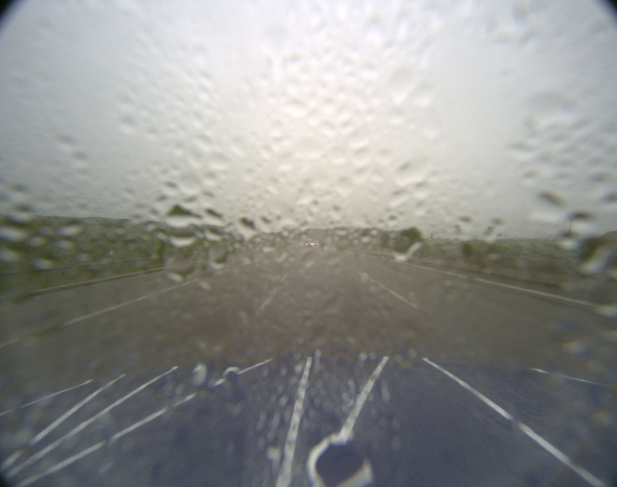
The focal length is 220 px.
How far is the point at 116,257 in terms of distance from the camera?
1681 cm

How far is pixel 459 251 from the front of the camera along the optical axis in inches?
454

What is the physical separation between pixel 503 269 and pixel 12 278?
1860 centimetres

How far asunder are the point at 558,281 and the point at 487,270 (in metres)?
2.74

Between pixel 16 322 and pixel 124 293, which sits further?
pixel 124 293

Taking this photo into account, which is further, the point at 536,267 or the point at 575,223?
the point at 575,223

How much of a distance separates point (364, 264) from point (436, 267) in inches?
172

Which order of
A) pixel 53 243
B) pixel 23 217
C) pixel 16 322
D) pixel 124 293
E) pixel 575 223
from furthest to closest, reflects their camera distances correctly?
pixel 575 223 → pixel 23 217 → pixel 53 243 → pixel 124 293 → pixel 16 322

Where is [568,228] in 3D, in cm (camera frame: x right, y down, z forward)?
(3234, -189, 2762)

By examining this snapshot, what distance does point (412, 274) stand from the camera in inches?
418

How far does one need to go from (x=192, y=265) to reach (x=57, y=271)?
348 inches

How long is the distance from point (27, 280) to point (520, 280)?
61.0 ft

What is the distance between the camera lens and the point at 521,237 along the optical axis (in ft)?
102

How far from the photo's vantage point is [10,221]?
48.6ft

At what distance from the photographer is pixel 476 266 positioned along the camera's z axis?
986 centimetres

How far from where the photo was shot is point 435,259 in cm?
1306

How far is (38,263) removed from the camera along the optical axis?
1190cm

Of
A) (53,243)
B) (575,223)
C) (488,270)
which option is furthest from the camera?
(575,223)

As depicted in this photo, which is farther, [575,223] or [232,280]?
[575,223]

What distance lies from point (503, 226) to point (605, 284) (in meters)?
40.9

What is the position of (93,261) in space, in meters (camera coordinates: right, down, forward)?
(-13.95, 1.15, 14.70)

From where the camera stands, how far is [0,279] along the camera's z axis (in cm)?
827

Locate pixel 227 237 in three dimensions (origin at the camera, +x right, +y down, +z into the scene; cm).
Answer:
(-2219, -171, 6162)
